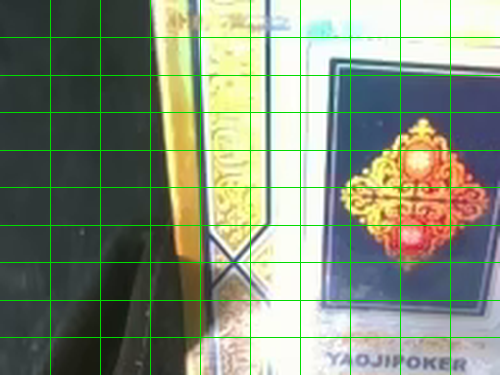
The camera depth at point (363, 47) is 9.7 centimetres.
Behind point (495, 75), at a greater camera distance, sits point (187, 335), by 2.7 centimetres.
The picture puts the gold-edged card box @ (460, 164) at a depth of 10.2 centimetres.
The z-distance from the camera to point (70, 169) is 11.6 centimetres.
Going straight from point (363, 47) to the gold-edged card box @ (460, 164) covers 1.9 centimetres.
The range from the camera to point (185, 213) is 11.3 centimetres.
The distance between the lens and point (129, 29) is 10.4 centimetres.
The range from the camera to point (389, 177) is 10.5 centimetres.
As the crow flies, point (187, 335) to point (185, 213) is 2.1 centimetres.
